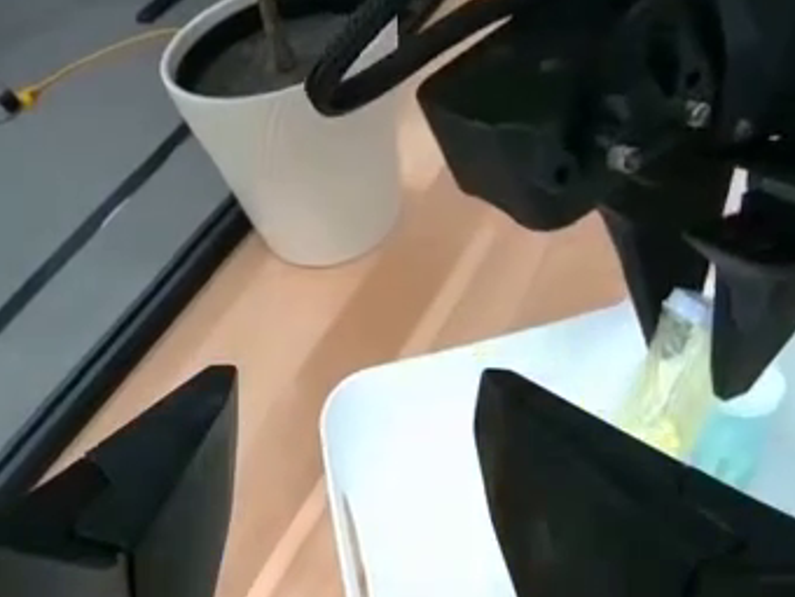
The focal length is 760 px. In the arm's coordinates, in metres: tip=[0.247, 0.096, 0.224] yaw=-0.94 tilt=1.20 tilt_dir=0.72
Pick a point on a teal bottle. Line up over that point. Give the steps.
Teal bottle: pixel (742, 436)
Going straight down, the gripper lands: below the image
Error right in the image ≈ 0.123 m
Error up in the image ≈ 0.108 m
Image right, in the arm's axes = (cos(yaw), sin(yaw)) = (cos(-0.94), sin(-0.94)) = (0.590, -0.808)
Image up, in the arm's axes = (-sin(yaw), cos(yaw)) = (0.808, 0.590)
Move = error right × image right + error up × image up = 0.123 × (0.590, -0.808) + 0.108 × (0.808, 0.590) = (0.160, -0.036) m
Goal = tip + move = (0.247, 0.096) + (0.160, -0.036) = (0.407, 0.060) m
Distance to move = √(0.160² + (-0.036)²) = 0.164 m
Already lined up (within 0.02 m)? 0.164 ≥ 0.02, so no
